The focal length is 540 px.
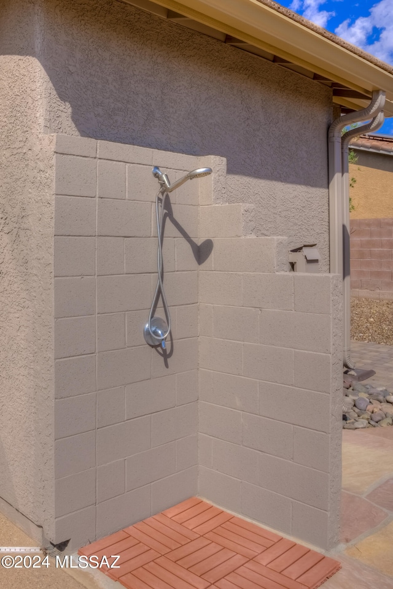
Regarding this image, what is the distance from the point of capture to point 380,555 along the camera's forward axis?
9.87 feet

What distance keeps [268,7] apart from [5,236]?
7.68 ft

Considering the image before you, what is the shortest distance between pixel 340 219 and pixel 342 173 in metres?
0.61

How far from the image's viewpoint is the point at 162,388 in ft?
11.4

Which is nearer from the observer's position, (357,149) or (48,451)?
(48,451)

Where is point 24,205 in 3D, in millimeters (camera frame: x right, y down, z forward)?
(-989, -513, 3102)

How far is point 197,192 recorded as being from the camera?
12.0ft

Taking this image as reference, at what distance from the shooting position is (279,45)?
163 inches

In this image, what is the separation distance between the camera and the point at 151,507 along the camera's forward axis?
343 centimetres

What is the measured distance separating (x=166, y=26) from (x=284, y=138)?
162cm

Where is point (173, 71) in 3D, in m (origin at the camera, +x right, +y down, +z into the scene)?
(-0.17, -1.61, 3.90)

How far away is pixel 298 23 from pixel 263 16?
0.36m

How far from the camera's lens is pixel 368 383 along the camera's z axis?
6.39 meters

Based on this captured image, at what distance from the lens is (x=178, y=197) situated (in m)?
3.51

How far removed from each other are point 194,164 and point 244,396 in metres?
1.57

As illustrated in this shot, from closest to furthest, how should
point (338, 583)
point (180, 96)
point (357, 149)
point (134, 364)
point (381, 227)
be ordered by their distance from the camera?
point (338, 583) < point (134, 364) < point (180, 96) < point (381, 227) < point (357, 149)

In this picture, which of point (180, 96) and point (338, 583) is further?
point (180, 96)

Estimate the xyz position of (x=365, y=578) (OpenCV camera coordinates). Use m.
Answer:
(0.87, 1.47, 2.79)

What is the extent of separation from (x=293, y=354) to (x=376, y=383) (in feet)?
11.9

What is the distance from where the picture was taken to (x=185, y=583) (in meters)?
2.76

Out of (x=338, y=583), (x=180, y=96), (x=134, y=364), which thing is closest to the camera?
(x=338, y=583)

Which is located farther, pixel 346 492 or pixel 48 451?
pixel 346 492

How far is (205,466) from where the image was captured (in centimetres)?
367
